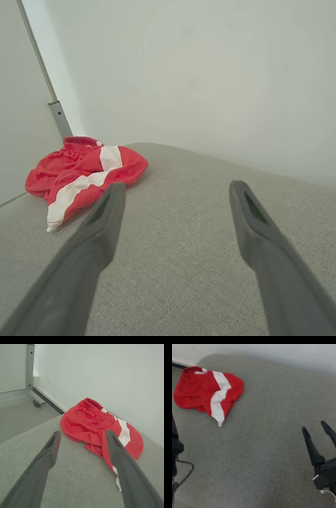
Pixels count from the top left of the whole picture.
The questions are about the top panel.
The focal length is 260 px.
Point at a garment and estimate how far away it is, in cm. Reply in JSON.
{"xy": [80, 176], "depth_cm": 42.5}
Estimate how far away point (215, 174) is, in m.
0.421
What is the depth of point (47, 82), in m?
0.985
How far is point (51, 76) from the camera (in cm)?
98.8
